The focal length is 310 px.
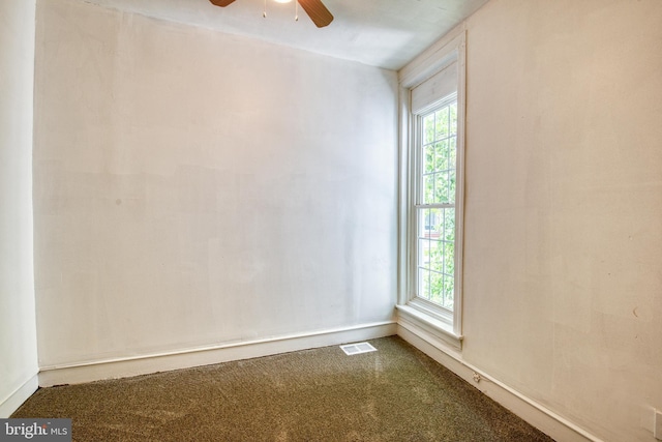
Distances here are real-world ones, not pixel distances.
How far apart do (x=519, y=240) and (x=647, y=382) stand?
0.81 m

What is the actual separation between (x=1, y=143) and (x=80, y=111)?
49cm

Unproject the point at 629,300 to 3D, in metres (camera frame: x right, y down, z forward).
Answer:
(1.31, 0.35, 1.35)

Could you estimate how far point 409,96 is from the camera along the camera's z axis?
2.98 metres

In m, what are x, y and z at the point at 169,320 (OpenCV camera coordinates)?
(-1.21, 0.74, 2.30)

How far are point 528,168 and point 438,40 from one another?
134cm

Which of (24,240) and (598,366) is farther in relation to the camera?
(24,240)

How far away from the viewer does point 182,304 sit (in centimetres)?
233

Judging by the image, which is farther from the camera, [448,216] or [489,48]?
[448,216]

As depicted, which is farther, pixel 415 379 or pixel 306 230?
pixel 306 230

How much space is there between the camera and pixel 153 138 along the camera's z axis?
2.23 meters

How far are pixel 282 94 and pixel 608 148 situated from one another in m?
2.18

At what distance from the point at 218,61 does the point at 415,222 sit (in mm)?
2192

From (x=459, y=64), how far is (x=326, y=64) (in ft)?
3.67

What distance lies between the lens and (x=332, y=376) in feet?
7.39

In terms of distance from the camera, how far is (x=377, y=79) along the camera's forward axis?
2920mm

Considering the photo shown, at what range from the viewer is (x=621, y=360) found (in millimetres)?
1383

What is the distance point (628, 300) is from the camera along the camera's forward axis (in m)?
1.36

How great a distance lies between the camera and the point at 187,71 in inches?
91.0

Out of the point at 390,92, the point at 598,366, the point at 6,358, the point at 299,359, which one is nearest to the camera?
the point at 598,366

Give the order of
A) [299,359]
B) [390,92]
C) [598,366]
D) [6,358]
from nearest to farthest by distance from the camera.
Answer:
[598,366] < [6,358] < [299,359] < [390,92]

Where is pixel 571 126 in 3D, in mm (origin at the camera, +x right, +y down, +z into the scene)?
(1224, -479, 1565)

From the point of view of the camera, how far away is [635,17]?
133 centimetres
